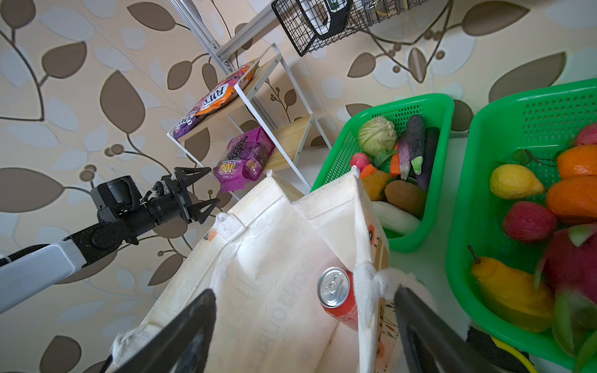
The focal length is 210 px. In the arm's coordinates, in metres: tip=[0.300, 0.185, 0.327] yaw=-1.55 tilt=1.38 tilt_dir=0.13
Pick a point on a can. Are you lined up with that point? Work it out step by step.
Can: at (334, 284)
Spot straight below the gripper: (362, 346)
Offset right in the image ≈ -0.064 m
Offset up in the image ≈ 0.108 m
Image right, in the arm's axes = (cos(yaw), sin(yaw)) = (cos(-1.55), sin(-1.55)) = (0.021, -1.000)
Image up, in the arm's axes = (-sin(yaw), cos(yaw)) = (1.000, 0.021)
Move = offset right × image right + offset up × image up = -0.064 × (0.021, -1.000) + 0.108 × (1.000, 0.021) = (0.107, 0.066) m
New position = tip + move = (0.300, 0.185) + (0.107, 0.066) = (0.407, 0.251) m
Length of the move = √(0.107² + 0.066²) = 0.126 m
Lined up (within 0.02 m)? 0.126 ≥ 0.02, so no
